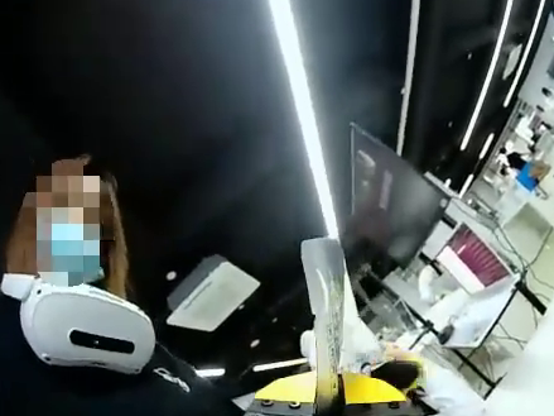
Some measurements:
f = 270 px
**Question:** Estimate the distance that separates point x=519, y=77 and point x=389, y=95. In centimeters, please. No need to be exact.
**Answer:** About 351 centimeters.

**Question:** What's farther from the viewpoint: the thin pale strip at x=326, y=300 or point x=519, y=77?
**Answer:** Point x=519, y=77.

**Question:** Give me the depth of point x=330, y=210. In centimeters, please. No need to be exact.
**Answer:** About 332 centimeters.

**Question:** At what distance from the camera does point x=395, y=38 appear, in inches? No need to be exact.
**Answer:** About 95 inches.

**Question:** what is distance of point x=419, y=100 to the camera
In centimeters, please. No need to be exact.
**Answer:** About 329 centimeters.

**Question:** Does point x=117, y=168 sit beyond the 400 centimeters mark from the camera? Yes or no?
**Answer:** No.

